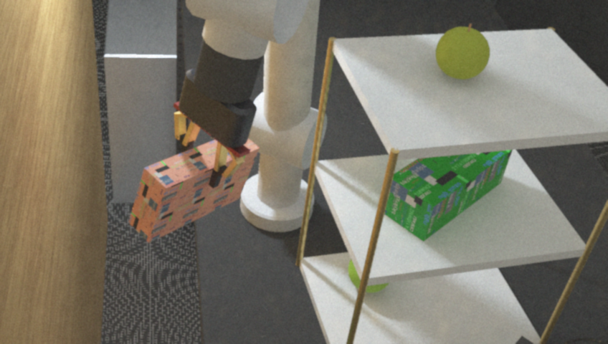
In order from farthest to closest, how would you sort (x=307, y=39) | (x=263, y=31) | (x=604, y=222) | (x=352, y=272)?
(x=352, y=272) → (x=307, y=39) → (x=604, y=222) → (x=263, y=31)

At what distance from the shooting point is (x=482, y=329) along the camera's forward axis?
121.5cm

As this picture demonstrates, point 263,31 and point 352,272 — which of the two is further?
point 352,272

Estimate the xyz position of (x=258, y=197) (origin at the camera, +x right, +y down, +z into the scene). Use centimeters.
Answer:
(-7.9, 4.4, 136.0)

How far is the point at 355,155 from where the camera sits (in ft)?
5.046

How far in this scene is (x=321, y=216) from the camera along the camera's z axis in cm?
139.3

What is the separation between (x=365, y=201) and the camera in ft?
3.610

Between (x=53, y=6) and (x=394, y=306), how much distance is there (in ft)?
2.343

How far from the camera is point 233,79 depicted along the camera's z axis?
0.887 metres

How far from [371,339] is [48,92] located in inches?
23.85

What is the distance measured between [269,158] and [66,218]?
0.377m

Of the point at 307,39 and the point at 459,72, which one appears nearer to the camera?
the point at 459,72

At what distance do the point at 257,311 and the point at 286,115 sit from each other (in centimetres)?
30.7

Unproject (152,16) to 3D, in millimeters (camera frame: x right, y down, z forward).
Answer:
(-454, -467, 2340)

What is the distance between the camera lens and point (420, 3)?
6.777 feet

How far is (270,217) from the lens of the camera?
132.9 centimetres

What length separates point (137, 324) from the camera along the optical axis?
7.062 feet

